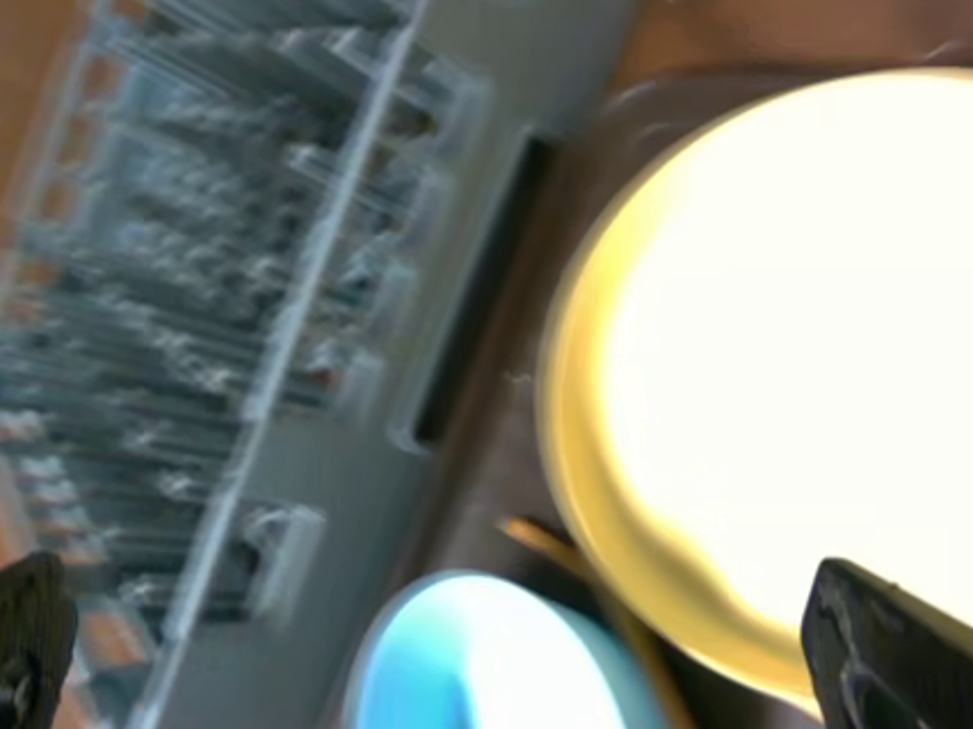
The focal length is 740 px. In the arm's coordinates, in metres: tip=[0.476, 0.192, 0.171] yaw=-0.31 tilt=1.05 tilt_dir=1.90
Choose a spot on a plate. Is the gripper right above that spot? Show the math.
Plate: at (871, 334)
Going straight down, the gripper lands at: (874, 618)
Offset right in the picture ~ 0.015 m
Offset up in the picture ~ 0.082 m
Picture right, in the arm's axes = (cos(yaw), sin(yaw)) = (cos(-0.31), sin(-0.31)) = (0.952, -0.305)
Picture up, in the arm's axes = (-sin(yaw), cos(yaw)) = (0.305, 0.952)
Move = offset right * picture right + offset up * picture up = 0.015 * (0.952, -0.305) + 0.082 * (0.305, 0.952) = (0.039, 0.073) m
Target = tip + move = (0.476, 0.192) + (0.039, 0.073) = (0.515, 0.265) m
Distance to move = sqrt(0.039**2 + 0.073**2) = 0.083 m
Lined up (within 0.02 m)? 0.083 >= 0.02, so no
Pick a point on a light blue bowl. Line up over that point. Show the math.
Light blue bowl: at (492, 675)
Going straight down, the gripper lands at: (874, 618)
Offset right in the picture ~ -0.143 m
Offset up in the picture ~ -0.023 m
Picture right, in the arm's axes = (cos(yaw), sin(yaw)) = (cos(-0.31), sin(-0.31)) = (0.952, -0.305)
Picture up, in the arm's axes = (-sin(yaw), cos(yaw)) = (0.305, 0.952)
Move = offset right * picture right + offset up * picture up = -0.143 * (0.952, -0.305) + (-0.023) * (0.305, 0.952) = (-0.143, 0.022) m
Target = tip + move = (0.476, 0.192) + (-0.143, 0.022) = (0.333, 0.214) m
Distance to move = sqrt((-0.143)**2 + 0.022**2) = 0.145 m
Lined up before moving (within 0.02 m)? 0.145 >= 0.02, so no
